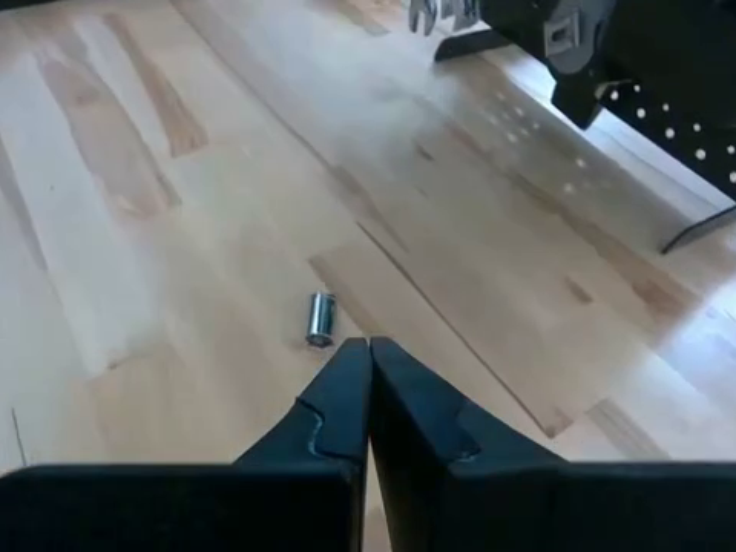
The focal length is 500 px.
Of the spot at <29, 456> and the spot at <359, 98>, the camera is closer to the spot at <29, 456>.
Looking through the camera, the spot at <8, 445> is about 0.211 m away.
From the viewpoint of this photo, the spot at <425, 131> is 0.390 m away.
The spot at <3, 230> has a depth from the camera of 0.285 m.
The spot at <586, 327> has a depth from the camera of 0.289 m.
